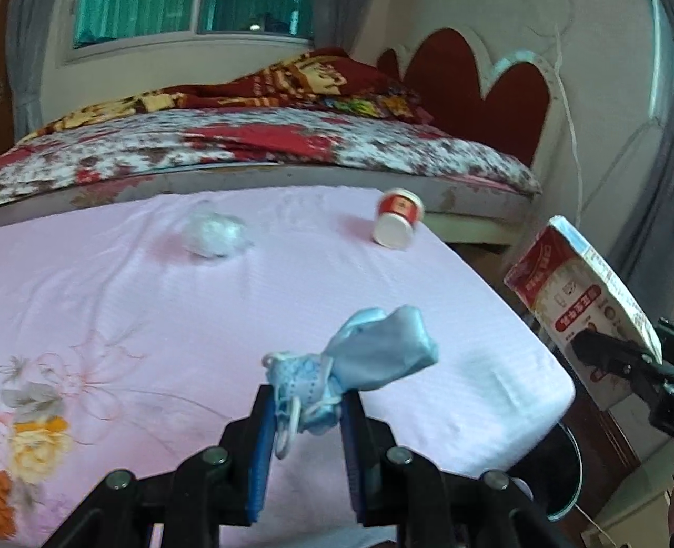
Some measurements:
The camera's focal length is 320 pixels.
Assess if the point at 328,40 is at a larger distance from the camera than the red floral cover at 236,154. Yep
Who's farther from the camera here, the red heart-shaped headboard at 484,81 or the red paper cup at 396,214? red heart-shaped headboard
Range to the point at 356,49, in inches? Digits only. 70.4
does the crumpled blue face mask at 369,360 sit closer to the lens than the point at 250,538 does Yep
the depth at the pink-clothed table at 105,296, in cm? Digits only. 28.4
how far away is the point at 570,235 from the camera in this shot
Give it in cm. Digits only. 14.8
